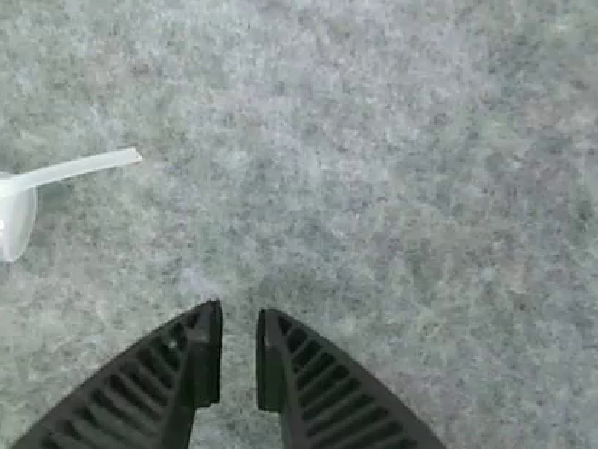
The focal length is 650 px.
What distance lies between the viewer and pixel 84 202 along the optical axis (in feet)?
0.461

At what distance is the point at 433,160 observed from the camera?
0.146 m

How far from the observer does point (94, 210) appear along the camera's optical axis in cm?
14.0

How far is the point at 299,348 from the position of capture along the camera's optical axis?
11.7 centimetres

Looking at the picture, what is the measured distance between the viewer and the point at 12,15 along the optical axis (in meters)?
0.144

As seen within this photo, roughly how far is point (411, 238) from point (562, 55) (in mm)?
55

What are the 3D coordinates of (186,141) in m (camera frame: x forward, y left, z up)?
(0.143, 0.025, 0.018)

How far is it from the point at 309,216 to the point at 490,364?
0.050 meters

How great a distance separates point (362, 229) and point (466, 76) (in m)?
0.042

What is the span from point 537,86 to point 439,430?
0.079 meters

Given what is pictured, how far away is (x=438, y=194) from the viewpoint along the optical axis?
145 millimetres

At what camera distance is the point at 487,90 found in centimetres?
14.8

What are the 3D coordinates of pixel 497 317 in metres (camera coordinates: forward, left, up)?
(0.143, -0.043, -0.020)

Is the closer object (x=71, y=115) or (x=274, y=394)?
(x=274, y=394)

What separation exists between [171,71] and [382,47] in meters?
0.048

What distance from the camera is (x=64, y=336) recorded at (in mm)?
137

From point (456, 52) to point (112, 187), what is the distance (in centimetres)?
8.3

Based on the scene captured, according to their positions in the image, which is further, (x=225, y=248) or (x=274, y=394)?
(x=225, y=248)

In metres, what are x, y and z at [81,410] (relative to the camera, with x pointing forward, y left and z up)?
(0.098, 0.033, -0.028)

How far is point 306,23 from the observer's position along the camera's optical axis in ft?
0.484

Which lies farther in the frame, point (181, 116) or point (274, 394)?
point (181, 116)
